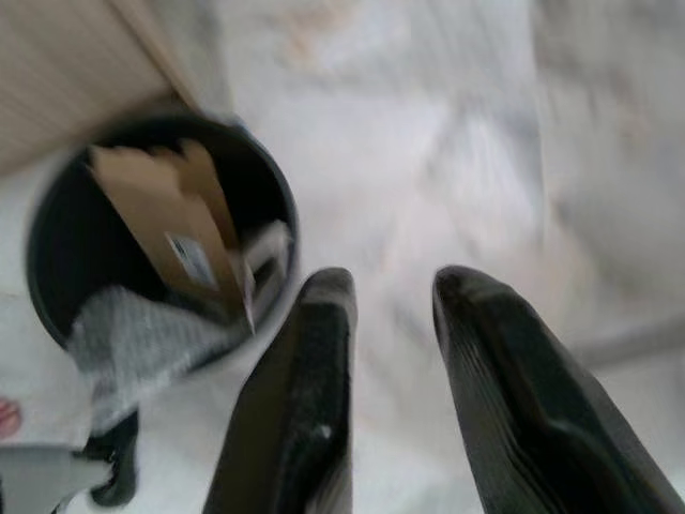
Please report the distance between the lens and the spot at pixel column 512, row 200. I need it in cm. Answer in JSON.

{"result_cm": 71.8}

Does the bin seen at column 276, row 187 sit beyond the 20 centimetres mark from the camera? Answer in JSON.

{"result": true}

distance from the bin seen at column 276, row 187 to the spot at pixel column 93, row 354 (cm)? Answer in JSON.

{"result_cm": 23.0}

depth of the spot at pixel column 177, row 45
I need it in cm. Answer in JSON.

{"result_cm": 78.0}

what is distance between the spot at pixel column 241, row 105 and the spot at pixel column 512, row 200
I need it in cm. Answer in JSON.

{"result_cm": 49.0}

